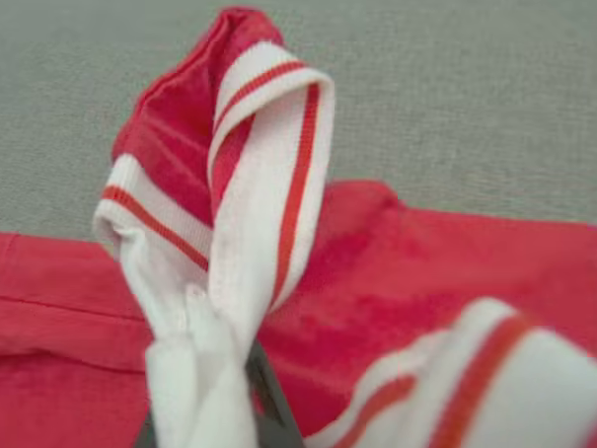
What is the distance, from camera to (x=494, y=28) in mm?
293

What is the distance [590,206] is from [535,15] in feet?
0.428

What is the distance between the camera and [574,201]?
0.219 m

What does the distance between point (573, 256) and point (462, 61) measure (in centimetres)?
12.6

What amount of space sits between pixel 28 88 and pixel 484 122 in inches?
10.15

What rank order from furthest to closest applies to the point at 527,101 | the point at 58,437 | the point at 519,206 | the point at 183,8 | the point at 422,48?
1. the point at 183,8
2. the point at 422,48
3. the point at 527,101
4. the point at 519,206
5. the point at 58,437

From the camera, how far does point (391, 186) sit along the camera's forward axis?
22.6 centimetres

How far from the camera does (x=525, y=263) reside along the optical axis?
188 millimetres

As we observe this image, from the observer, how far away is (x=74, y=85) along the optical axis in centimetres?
29.1

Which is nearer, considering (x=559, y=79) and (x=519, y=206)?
(x=519, y=206)

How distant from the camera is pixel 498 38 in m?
0.286

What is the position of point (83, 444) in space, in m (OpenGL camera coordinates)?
(-0.079, -0.081, -0.159)

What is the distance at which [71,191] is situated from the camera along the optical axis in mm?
237

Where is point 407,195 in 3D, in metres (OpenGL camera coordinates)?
(0.045, 0.011, -0.223)

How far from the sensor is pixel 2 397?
170 millimetres

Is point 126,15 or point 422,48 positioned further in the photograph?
point 126,15

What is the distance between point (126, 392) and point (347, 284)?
9.2cm
